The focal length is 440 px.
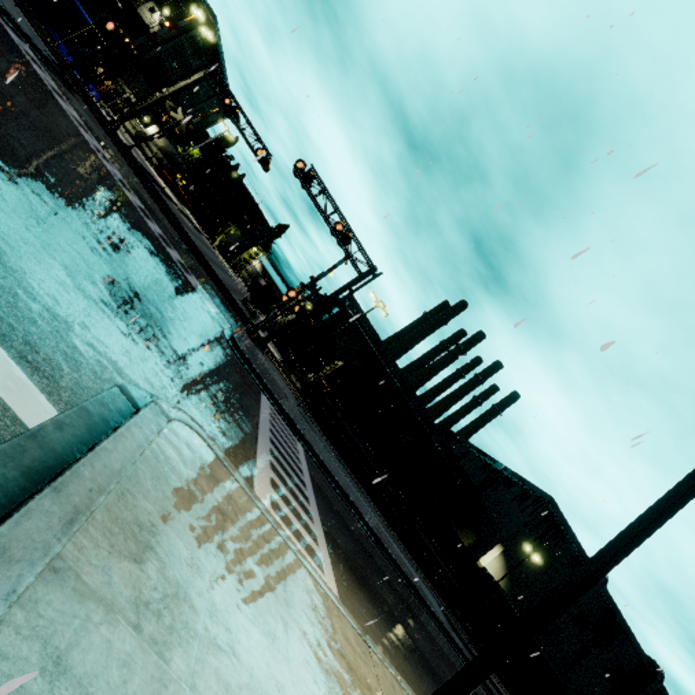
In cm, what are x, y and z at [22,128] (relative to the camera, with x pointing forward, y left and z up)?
(1004, 685, 465)

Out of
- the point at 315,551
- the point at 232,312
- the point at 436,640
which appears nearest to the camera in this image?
the point at 315,551

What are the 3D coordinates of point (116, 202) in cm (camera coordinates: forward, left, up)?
(1506, 745, 470)

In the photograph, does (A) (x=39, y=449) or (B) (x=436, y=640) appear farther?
(B) (x=436, y=640)

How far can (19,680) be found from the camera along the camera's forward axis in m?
1.38

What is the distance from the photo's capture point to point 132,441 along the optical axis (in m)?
4.46

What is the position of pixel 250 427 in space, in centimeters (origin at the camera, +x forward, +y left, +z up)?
(1148, 243, -207)

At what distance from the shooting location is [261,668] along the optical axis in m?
3.91

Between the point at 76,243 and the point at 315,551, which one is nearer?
the point at 76,243

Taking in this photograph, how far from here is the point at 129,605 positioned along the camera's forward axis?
2987 mm

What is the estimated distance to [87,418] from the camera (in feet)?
14.7

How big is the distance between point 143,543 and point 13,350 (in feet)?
7.15

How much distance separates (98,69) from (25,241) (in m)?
50.9

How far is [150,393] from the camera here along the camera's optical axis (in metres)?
6.43

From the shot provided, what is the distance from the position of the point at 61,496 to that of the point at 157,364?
5.03m

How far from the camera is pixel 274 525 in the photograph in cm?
683

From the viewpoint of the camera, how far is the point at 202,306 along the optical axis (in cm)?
1799

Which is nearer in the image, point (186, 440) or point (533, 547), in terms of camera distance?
point (186, 440)

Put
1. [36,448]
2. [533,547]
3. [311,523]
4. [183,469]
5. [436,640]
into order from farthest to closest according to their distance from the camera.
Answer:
[533,547] > [436,640] > [311,523] > [183,469] > [36,448]

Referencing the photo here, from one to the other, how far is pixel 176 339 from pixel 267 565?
6228mm

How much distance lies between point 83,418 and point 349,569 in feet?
29.1

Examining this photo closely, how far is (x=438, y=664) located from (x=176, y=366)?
13.3 m

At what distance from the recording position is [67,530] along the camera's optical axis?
290 centimetres
